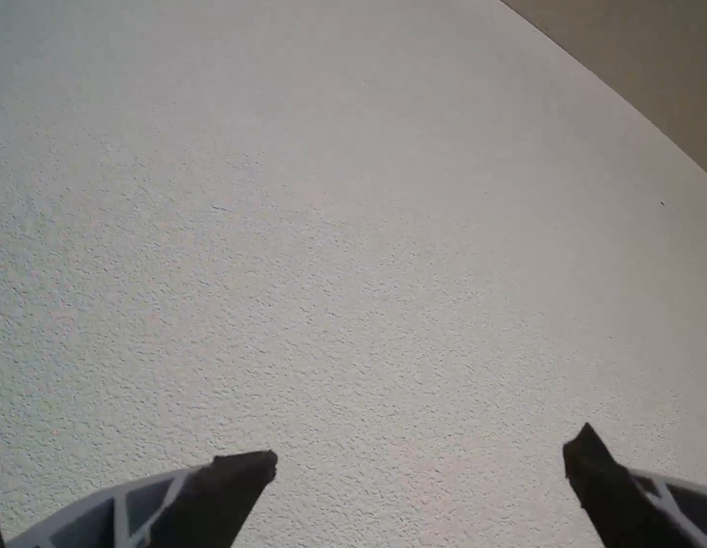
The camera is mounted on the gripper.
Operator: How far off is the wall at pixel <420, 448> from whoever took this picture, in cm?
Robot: 31.8 cm
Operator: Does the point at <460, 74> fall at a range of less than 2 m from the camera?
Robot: yes
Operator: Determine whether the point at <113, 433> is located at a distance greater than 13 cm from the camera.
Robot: yes
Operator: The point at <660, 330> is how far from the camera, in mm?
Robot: 583 mm
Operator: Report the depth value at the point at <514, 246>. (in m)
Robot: 0.555 m
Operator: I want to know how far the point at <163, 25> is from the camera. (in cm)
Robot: 55.6 cm
